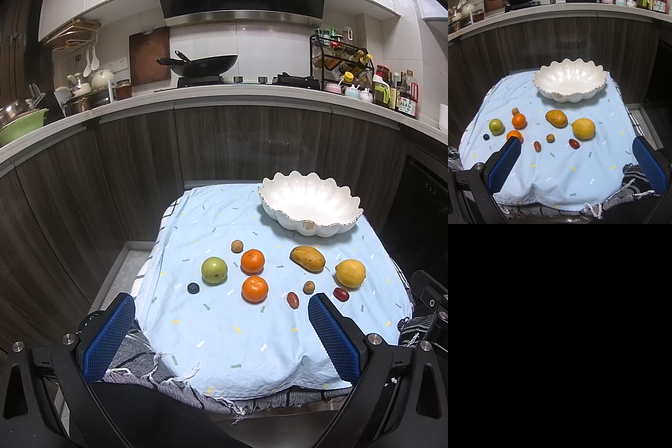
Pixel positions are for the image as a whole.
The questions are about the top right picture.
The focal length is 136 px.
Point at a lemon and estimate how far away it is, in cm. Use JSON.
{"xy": [583, 128], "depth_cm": 33.1}
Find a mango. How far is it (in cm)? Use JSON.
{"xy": [556, 118], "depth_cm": 38.1}
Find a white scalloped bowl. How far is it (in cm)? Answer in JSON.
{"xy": [570, 83], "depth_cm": 58.3}
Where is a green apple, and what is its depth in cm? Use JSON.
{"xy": [496, 126], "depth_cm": 34.6}
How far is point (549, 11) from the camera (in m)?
0.603
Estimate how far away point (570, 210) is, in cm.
22.4
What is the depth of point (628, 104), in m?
1.053
